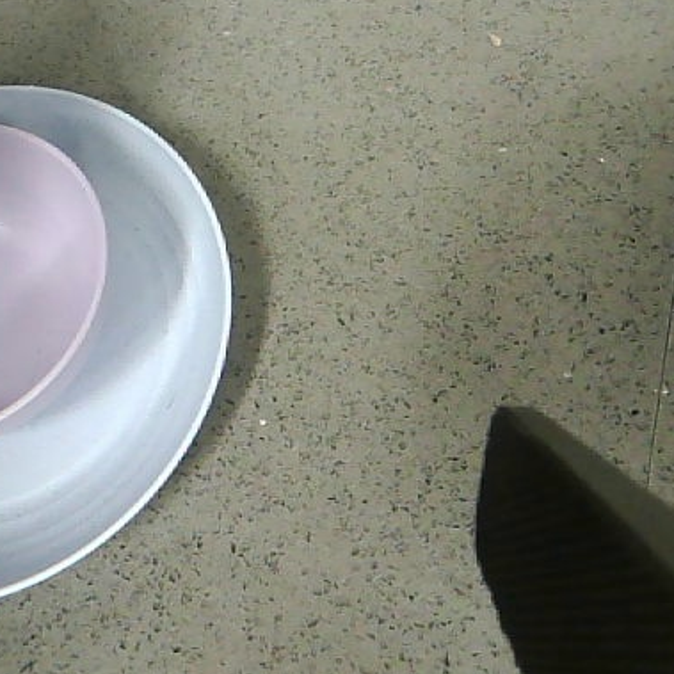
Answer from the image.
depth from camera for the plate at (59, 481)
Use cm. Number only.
34.5

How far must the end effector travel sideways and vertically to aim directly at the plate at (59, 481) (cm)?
6.6 to the left and 13.8 down

